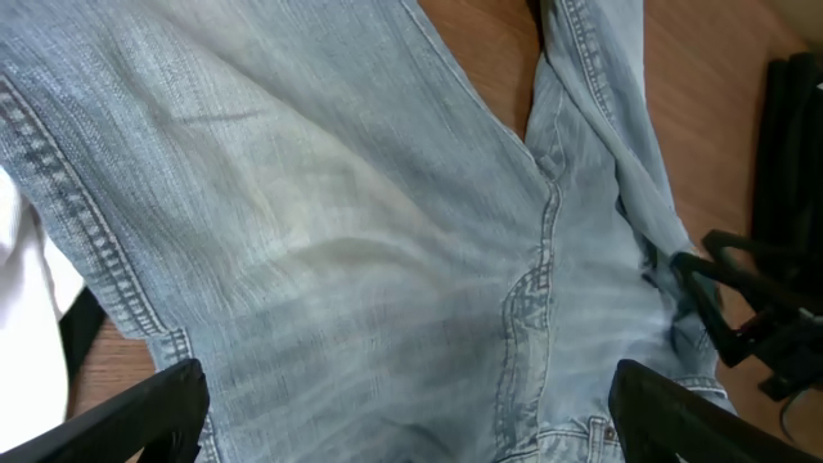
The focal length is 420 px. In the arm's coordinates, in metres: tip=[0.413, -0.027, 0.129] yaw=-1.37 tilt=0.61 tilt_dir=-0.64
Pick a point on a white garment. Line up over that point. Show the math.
White garment: pixel (41, 282)
Where the gripper would land: (286, 281)
Gap right in the picture ≈ -0.095 m
Gap up in the picture ≈ 0.010 m
Picture right, in the arm's axes = (cos(yaw), sin(yaw)) = (cos(-1.37), sin(-1.37)) = (0.199, -0.980)
Picture up, in the arm's axes = (-sin(yaw), cos(yaw)) = (0.980, 0.199)
Move = gap right × picture right + gap up × picture up = -0.095 × (0.199, -0.980) + 0.010 × (0.980, 0.199) = (-0.009, 0.095) m
Goal = tip + move = (0.413, -0.027) + (-0.009, 0.095) = (0.404, 0.068) m
Distance to move = √((-0.009)² + 0.095²) = 0.095 m
Lined up before the move (within 0.02 m)? 0.095 ≥ 0.02, so no
